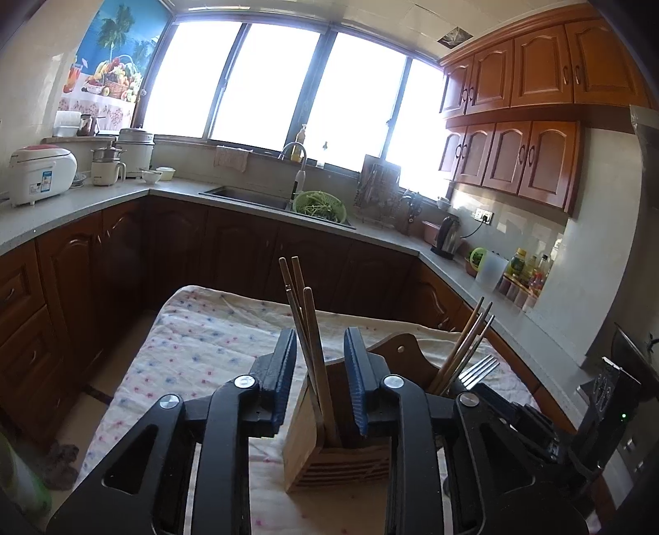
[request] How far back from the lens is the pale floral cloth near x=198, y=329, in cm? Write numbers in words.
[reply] thirty-eight centimetres
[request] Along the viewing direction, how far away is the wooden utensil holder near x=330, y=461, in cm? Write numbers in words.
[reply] fifteen centimetres
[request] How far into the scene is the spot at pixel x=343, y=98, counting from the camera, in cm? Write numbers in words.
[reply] one hundred fifty-five centimetres
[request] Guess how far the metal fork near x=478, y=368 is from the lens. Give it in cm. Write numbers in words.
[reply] forty-seven centimetres
